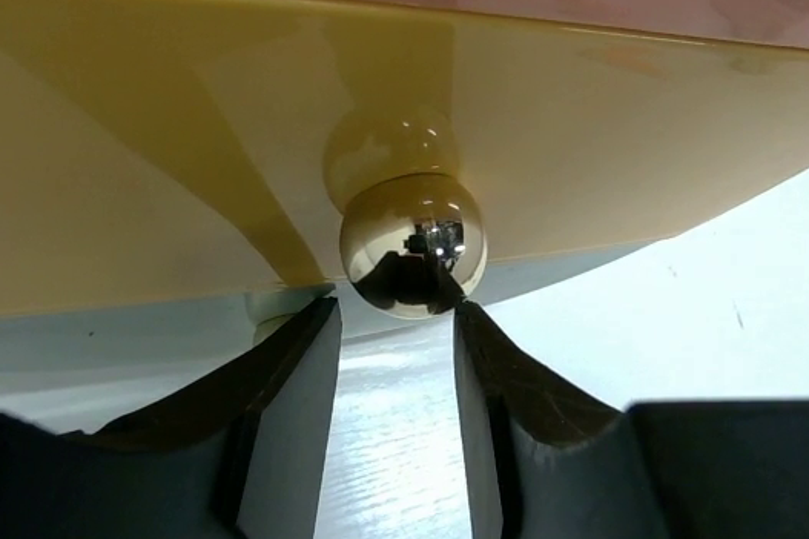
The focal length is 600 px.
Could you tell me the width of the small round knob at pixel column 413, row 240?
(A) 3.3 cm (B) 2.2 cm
B
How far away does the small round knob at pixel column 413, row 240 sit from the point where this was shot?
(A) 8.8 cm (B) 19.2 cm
A
